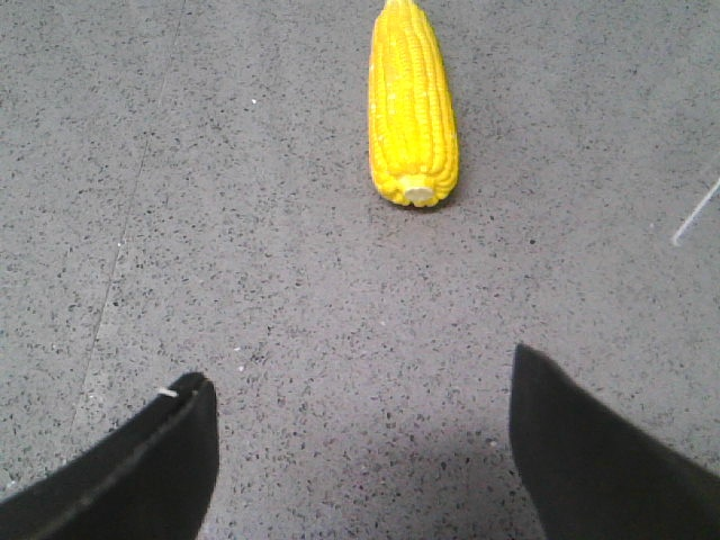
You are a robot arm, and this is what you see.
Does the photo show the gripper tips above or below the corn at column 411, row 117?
below
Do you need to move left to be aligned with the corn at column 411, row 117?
no
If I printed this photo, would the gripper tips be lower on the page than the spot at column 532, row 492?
no
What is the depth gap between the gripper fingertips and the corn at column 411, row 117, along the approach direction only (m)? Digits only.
0.221
